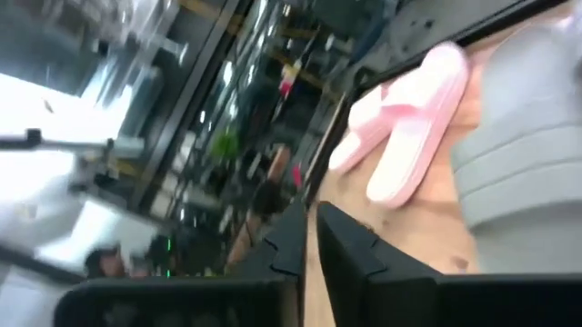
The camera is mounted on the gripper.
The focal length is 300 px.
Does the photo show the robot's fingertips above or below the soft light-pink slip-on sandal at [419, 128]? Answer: The robot's fingertips appear below the soft light-pink slip-on sandal at [419, 128] in the photo.
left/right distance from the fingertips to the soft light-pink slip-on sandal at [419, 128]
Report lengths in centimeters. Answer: Best guess: 15.9 cm to the right.
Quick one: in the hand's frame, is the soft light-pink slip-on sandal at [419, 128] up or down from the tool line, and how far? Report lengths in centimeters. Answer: You'd move 4.1 cm down.
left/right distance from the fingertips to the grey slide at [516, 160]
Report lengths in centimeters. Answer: Best guess: 13.9 cm to the right.
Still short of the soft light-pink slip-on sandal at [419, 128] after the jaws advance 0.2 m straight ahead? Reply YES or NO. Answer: YES.
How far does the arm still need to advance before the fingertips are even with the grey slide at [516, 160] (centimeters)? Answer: Estimated 8.7 cm.
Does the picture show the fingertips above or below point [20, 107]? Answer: In the picture, the fingertips are below point [20, 107].
